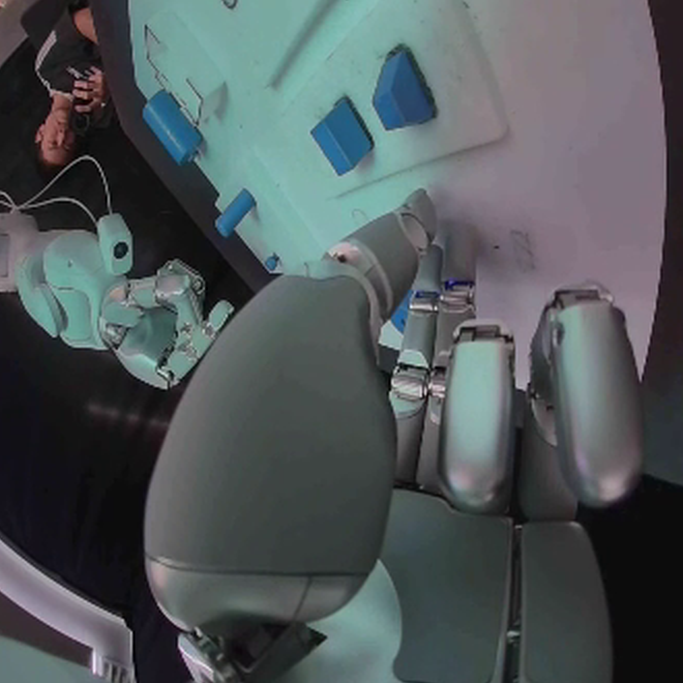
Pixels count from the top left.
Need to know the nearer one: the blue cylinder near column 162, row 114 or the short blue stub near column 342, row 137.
The short blue stub, I think.

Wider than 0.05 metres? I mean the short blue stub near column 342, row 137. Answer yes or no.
no

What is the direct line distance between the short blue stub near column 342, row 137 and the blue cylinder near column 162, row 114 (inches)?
About 8.7 inches apart.

